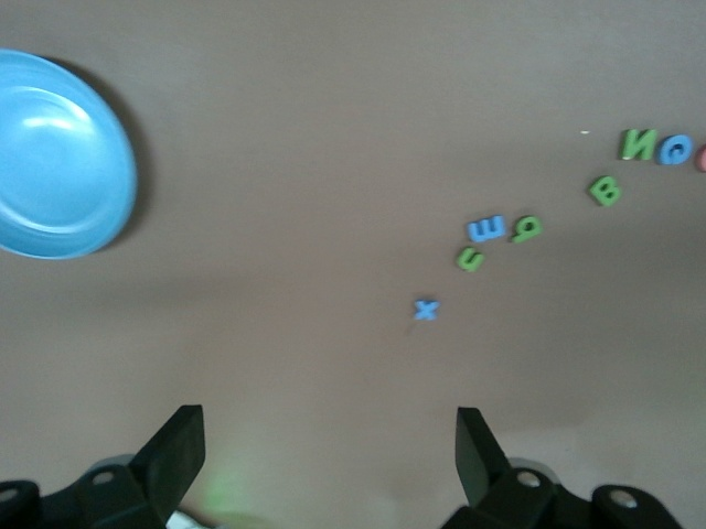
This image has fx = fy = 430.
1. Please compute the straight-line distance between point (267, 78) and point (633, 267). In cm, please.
46.9 cm.
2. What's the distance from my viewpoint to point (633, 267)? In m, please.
0.510 m.
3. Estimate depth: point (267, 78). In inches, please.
16.5 in.
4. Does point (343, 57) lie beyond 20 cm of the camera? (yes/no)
Yes.
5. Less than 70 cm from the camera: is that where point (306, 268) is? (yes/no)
Yes.
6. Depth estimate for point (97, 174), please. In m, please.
0.439 m.
